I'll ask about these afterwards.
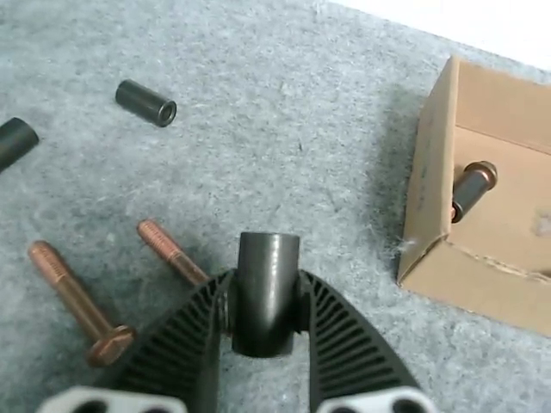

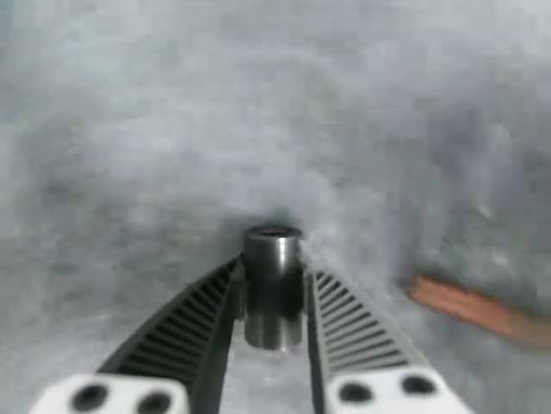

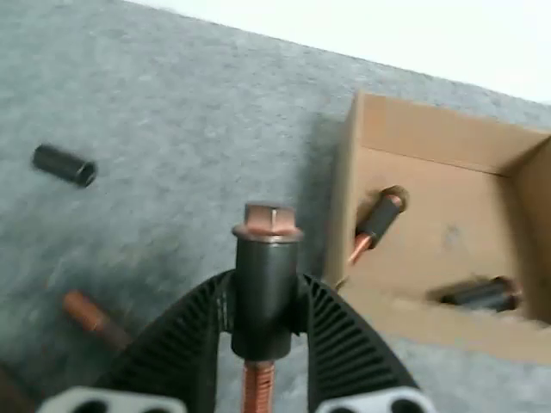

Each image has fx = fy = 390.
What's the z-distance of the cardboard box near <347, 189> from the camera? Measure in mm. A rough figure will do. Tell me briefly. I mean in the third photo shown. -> About 214 mm.
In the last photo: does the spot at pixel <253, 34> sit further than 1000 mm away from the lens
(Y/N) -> N.
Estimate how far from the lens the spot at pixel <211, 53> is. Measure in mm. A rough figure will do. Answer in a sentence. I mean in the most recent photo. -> The depth is 371 mm.
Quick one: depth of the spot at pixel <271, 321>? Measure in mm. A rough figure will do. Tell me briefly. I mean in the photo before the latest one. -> Around 115 mm.
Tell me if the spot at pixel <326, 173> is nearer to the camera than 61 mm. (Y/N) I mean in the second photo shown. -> N.
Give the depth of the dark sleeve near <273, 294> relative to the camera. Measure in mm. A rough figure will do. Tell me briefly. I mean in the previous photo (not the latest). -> 114 mm, roughly.
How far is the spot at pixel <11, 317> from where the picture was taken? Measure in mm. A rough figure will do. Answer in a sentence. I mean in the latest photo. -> It's 193 mm away.
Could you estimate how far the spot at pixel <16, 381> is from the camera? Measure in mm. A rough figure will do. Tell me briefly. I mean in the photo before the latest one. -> 142 mm from the camera.
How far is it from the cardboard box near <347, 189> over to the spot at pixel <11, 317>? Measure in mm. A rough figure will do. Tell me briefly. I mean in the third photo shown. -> approx 184 mm
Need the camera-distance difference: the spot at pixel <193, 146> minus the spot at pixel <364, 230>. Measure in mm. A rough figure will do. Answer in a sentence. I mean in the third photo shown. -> The spot at pixel <193, 146> sits 48 mm further back.
